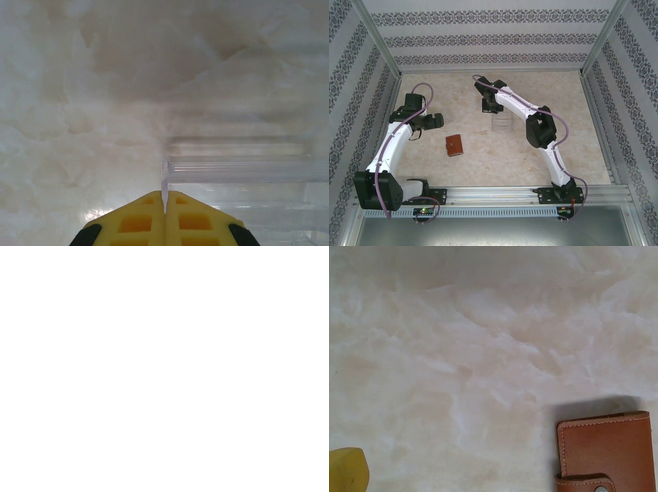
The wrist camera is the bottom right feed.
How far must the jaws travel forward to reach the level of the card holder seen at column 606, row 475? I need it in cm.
~9.0cm

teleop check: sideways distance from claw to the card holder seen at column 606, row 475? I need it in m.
0.067m right

